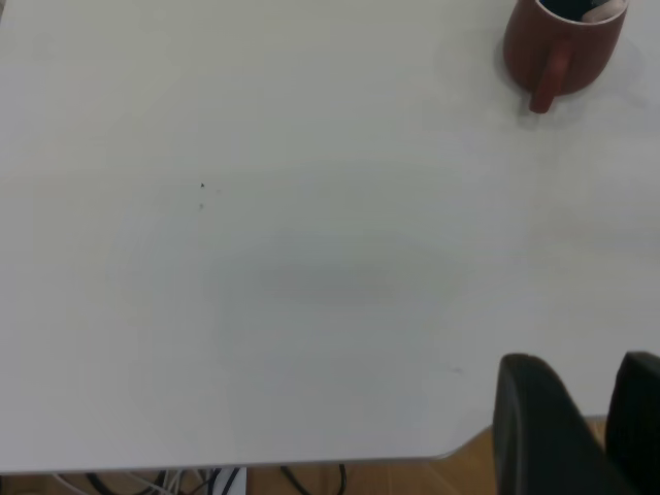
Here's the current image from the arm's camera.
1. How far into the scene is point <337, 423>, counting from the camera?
Close to 457 millimetres.
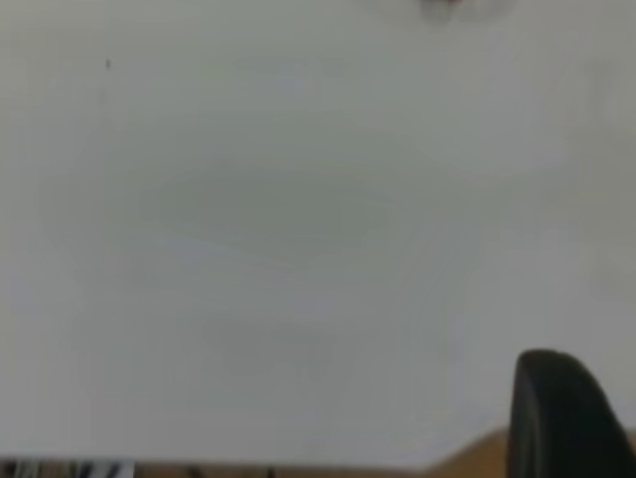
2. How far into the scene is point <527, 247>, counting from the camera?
Close to 508 millimetres.
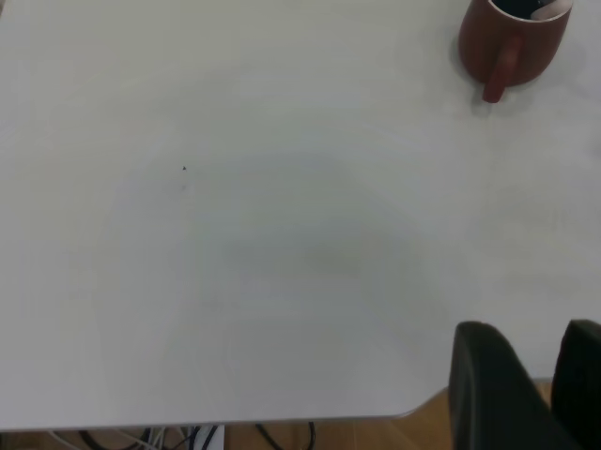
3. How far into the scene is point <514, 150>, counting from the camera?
Close to 548 millimetres.
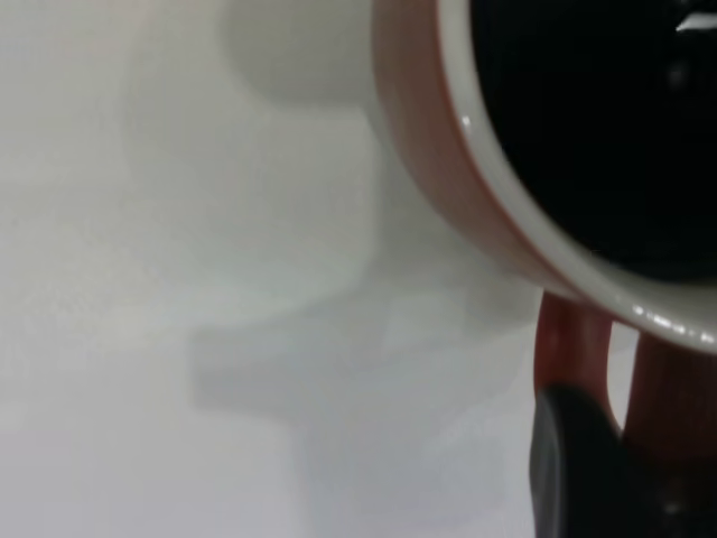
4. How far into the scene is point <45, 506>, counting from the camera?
Close to 196 millimetres.
